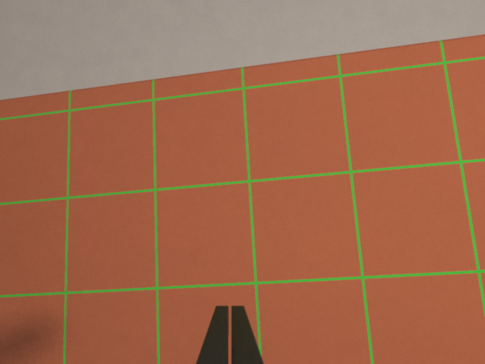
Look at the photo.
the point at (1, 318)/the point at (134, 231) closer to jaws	the point at (134, 231)
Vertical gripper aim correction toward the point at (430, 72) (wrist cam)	up
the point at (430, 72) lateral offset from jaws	right: 10.6 centimeters
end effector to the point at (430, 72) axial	9.8 centimeters
